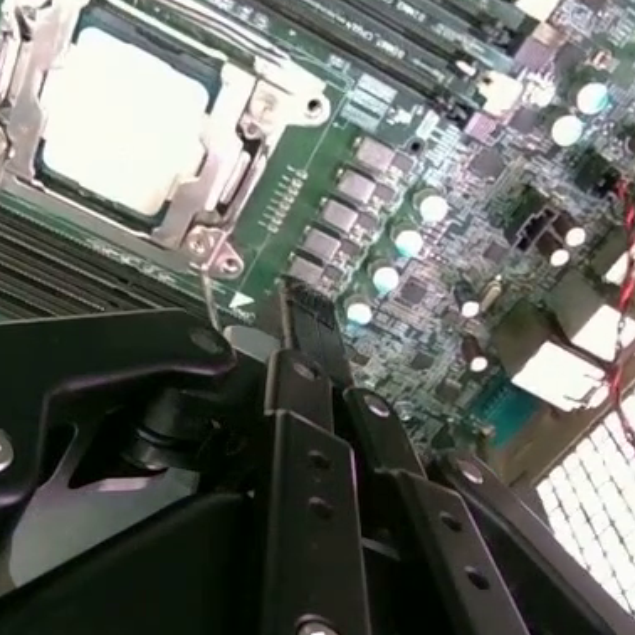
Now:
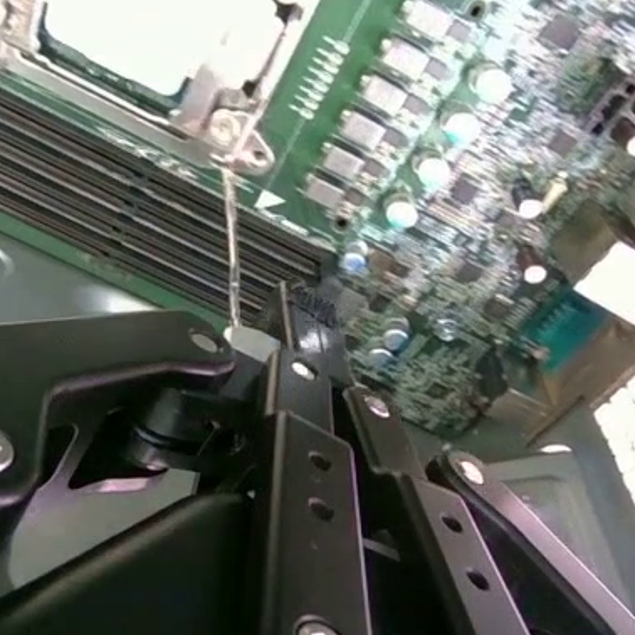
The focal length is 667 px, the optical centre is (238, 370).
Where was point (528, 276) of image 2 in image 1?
[472, 366]
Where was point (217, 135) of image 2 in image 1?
[194, 247]
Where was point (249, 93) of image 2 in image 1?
[222, 212]
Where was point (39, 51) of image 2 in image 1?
[35, 177]
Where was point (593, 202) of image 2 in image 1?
[526, 300]
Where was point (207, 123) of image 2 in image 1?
[185, 238]
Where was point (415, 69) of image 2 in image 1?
[366, 193]
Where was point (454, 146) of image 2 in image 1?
[402, 256]
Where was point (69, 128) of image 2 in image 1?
[61, 241]
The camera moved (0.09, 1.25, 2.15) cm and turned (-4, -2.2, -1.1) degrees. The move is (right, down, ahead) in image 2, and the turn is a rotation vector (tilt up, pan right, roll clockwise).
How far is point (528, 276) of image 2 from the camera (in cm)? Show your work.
In image 1: (472, 366)
Lens distortion: small
With the camera's turn undone = (472, 366) rotated by (4, 2.2, 1.1) degrees = (502, 324)
Shift in y = 324 - 276 = 48 px
Pixels from centre = 324 - 370 = -46 px
Depth = (focal length * move down - pixels from centre * move ahead) / shift = (667 * 1.25 - (-46) * 2.15) / 48 = (833.75 - (-98.9)) / 48 = 932.65 / 48 = 19.4 cm
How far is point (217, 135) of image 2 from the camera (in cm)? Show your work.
In image 1: (194, 247)
Lens distortion: small
With the camera's turn undone = (194, 247) rotated by (4, 2.2, 1.1) degrees = (222, 198)
Shift in y = 198 - 135 = 63 px
Pixels from centre = 198 - 370 = -172 px
Depth = (focal length * move down - pixels from centre * move ahead) / shift = (667 * 1.25 - (-172) * 2.15) / 63 = (833.75 - (-369.8)) / 63 = 1203.55 / 63 = 19.1 cm
